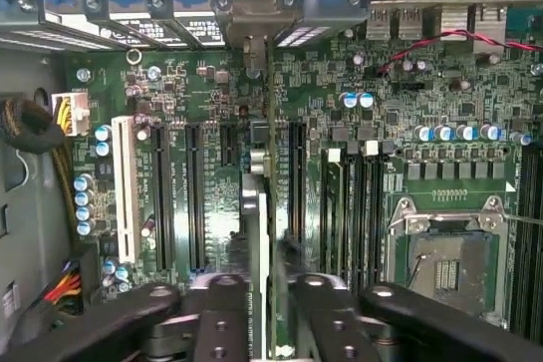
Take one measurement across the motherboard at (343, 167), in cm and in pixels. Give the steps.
Real size ~ 27.4 cm
Endpoints: (73, 149), (519, 180)
Size in the image = sqrt((519 - 73)**2 + (180 - 149)**2) = 447 px
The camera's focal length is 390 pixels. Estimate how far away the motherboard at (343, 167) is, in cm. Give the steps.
Depth = focal length * real size / size in the image = 390 * 27.4 / 447 = 23.9 cm
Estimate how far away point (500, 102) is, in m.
0.235
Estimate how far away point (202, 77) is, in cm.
23.2
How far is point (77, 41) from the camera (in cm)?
17.9
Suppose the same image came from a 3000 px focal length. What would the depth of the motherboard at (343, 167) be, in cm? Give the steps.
Depth = focal length * real size / size in the image = 3000 * 27.4 / 447 = 183.9 cm
